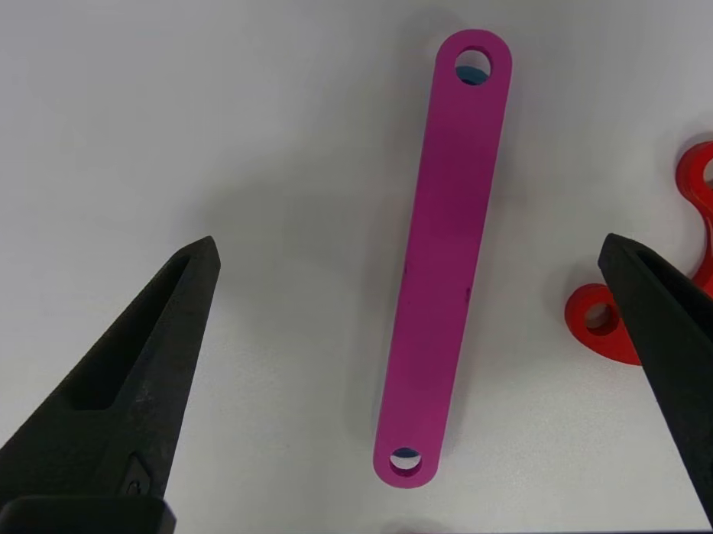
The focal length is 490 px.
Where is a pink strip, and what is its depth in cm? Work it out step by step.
Position in the image: (467, 108)
Opposite edges: (406, 486), (479, 30)
Size in the image = √((479 − 406)² + (486 − 30)²) = 462 px
Real size ≈ 13.1 cm
Depth = focal length × real size ÷ size in the image = 490 × 13.1 ÷ 462 = 13.9 cm
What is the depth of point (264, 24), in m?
0.14
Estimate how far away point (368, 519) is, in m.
0.17
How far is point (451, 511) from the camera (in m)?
0.16
